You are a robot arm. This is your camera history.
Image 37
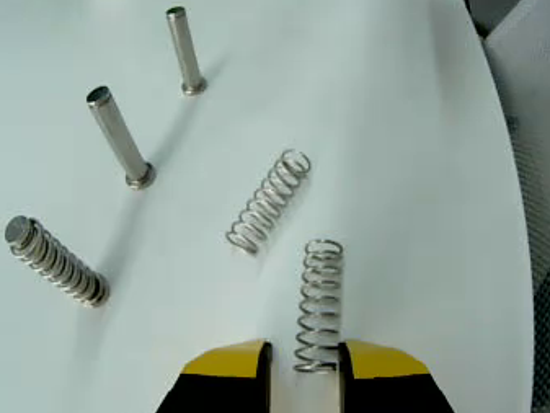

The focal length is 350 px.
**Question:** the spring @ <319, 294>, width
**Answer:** 1.7 centimeters

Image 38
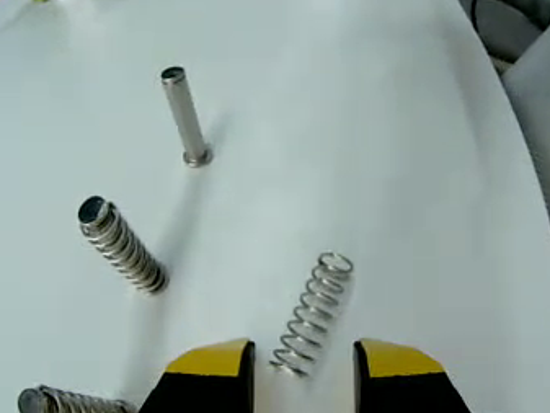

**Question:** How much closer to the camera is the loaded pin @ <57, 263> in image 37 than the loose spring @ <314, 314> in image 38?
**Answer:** 3.1 centimeters

